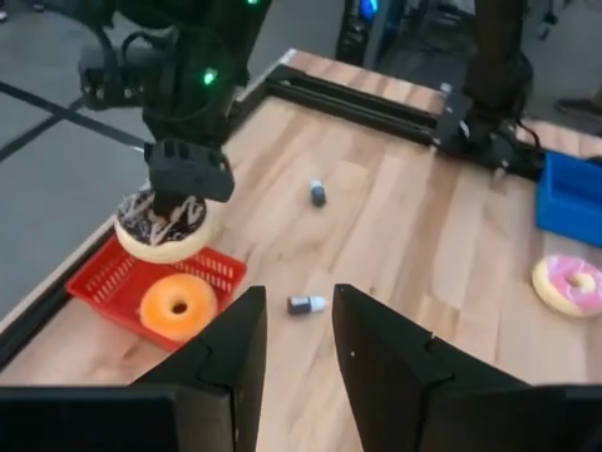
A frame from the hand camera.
**fingertips—the orange donut located at x=178, y=305 distance?
a) 73 cm
b) 35 cm**
b) 35 cm

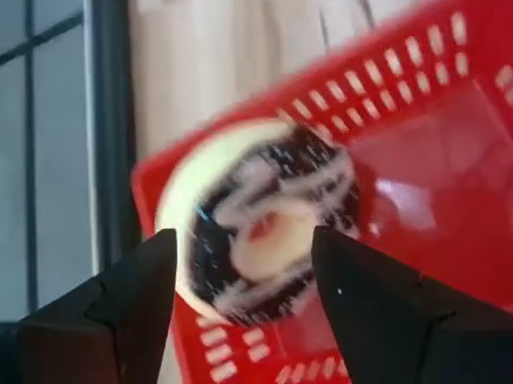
**fingertips—the red basket located at x=447, y=184 distance?
a) 15 cm
b) 23 cm
c) 35 cm
d) 10 cm**
d) 10 cm

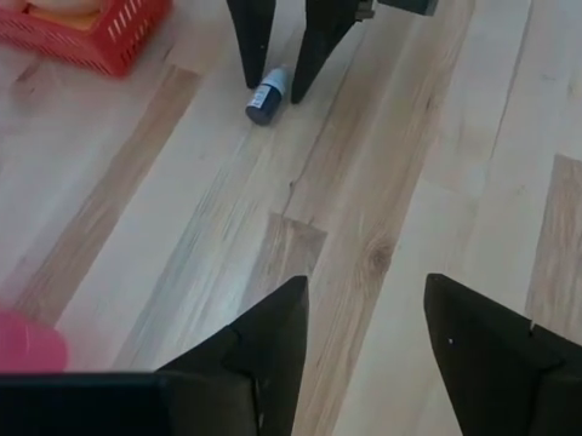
**fingertips—the bottle located at x=267, y=95 distance?
a) 21 cm
b) 42 cm**
a) 21 cm

